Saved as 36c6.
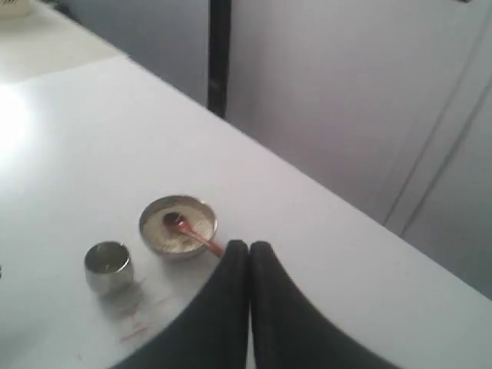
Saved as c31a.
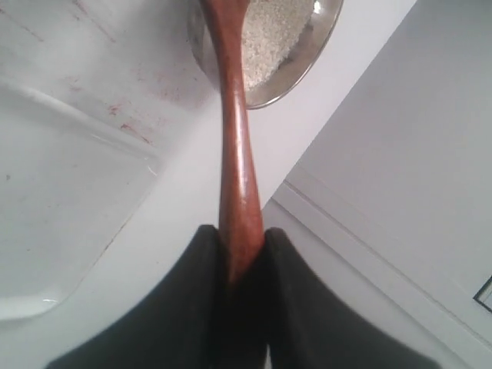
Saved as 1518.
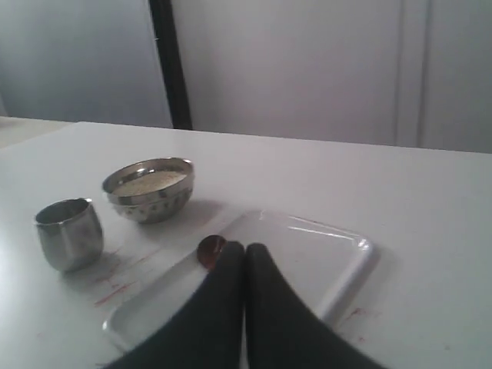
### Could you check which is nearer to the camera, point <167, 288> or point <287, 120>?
point <167, 288>

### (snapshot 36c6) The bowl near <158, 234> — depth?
685 millimetres

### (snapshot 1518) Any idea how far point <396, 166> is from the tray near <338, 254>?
271 millimetres

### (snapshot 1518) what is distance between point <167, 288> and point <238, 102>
991 millimetres

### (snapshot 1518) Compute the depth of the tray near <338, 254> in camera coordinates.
451 millimetres

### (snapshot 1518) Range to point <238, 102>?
1357 millimetres

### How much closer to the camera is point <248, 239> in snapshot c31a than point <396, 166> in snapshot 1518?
547 millimetres

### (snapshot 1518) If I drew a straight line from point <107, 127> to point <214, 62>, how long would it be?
429 millimetres

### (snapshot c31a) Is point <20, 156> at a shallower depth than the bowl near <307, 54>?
yes

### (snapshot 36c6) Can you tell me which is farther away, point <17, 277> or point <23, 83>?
point <23, 83>

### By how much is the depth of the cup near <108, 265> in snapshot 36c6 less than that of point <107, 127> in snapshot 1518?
640 millimetres

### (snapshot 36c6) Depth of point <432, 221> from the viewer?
1188 millimetres

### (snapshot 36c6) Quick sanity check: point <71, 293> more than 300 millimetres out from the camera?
yes

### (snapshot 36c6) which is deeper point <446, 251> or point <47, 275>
point <446, 251>

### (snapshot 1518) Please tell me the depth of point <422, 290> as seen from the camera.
379 millimetres

